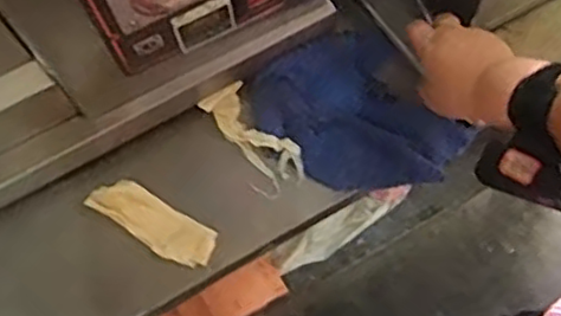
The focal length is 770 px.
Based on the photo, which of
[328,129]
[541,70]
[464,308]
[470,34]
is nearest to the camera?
[541,70]

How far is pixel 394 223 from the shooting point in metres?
1.252

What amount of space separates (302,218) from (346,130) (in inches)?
3.65

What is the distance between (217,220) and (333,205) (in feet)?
0.361

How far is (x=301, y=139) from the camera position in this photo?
0.729 m

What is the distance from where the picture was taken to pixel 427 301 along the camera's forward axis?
54.63 inches

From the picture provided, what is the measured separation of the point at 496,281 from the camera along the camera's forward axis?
1.385m

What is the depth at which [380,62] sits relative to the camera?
2.467ft

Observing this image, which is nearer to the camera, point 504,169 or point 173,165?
point 504,169

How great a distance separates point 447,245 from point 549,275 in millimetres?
189

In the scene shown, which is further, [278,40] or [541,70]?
[278,40]

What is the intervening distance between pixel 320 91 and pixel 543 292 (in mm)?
836

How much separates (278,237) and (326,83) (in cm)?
15.2

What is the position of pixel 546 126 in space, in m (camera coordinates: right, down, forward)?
(0.192, -0.023, 0.548)

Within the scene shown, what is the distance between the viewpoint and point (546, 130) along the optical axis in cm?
55.1

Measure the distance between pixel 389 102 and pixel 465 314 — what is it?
76.5cm

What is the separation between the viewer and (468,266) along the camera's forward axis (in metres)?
1.390

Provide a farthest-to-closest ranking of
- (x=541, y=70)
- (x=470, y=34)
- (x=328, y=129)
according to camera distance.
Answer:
(x=328, y=129), (x=470, y=34), (x=541, y=70)

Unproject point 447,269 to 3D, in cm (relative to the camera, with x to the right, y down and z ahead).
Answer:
(30.4, 20.1, 139.0)

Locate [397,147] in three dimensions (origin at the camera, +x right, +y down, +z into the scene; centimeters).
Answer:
(11.1, -1.0, 72.2)

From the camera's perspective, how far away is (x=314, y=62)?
2.389 ft

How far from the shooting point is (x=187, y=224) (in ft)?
2.319

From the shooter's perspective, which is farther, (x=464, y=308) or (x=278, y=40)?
(x=464, y=308)
